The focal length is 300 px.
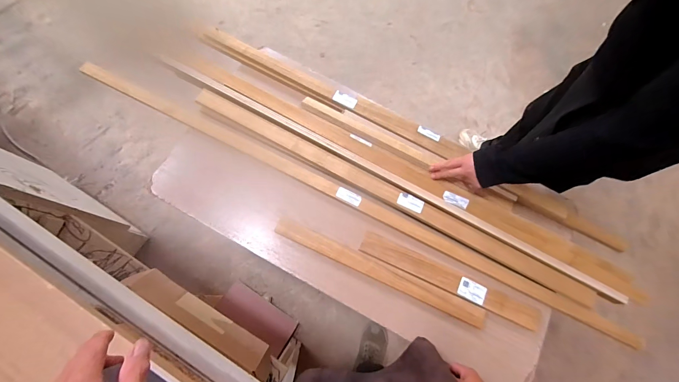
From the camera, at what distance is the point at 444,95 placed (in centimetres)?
139.1

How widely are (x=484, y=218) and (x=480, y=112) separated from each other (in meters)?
0.864

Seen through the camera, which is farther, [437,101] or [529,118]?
[437,101]

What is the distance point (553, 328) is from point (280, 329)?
101.0cm

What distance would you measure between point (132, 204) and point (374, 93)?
114.1 centimetres

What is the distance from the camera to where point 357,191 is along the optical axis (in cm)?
70.6

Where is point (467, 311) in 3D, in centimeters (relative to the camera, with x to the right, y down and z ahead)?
(27.7, 26.2, 64.9)

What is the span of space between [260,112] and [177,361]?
51.5 centimetres

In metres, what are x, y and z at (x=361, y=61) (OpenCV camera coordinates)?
(0.105, -0.624, 1.442)

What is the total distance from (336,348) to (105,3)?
1789 millimetres

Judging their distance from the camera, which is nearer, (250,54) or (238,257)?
(250,54)

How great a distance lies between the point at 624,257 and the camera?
4.086 ft

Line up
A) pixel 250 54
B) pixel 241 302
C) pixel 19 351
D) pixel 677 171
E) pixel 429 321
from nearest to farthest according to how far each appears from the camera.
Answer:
pixel 19 351 < pixel 429 321 < pixel 250 54 < pixel 241 302 < pixel 677 171

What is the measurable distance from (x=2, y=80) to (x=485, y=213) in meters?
1.904

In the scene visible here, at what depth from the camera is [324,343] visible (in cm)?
113.3

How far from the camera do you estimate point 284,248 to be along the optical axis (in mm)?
673

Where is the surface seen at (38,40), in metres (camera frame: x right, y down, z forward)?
(-1.314, -0.657, 1.306)

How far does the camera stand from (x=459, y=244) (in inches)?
26.75

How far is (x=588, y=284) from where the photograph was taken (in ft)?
2.122

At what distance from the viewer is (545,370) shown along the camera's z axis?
1.094 m

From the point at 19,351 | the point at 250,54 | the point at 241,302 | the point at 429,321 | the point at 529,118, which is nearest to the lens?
the point at 19,351

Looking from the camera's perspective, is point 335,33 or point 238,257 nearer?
point 238,257

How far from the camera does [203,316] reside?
72.6 centimetres
